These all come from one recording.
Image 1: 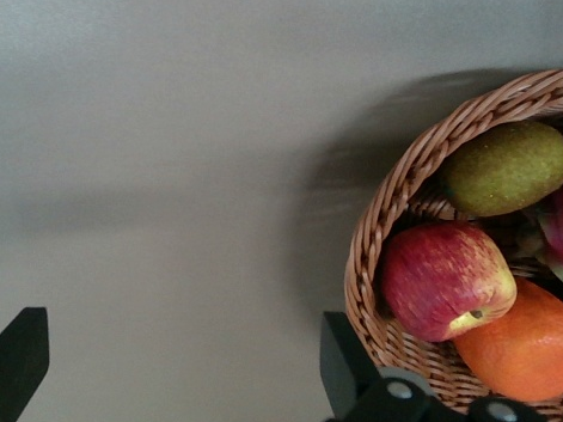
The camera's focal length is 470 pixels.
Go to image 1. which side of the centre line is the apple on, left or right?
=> Right.
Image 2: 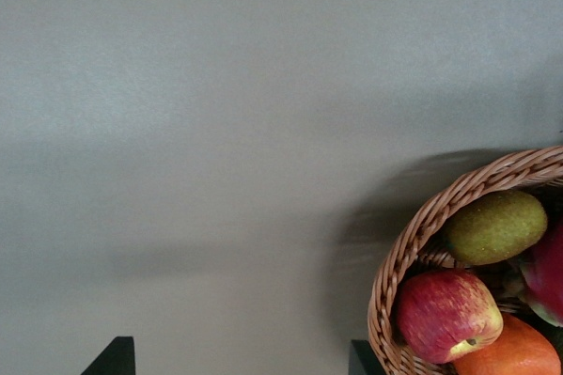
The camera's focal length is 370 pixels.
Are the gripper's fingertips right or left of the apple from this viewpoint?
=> Left.
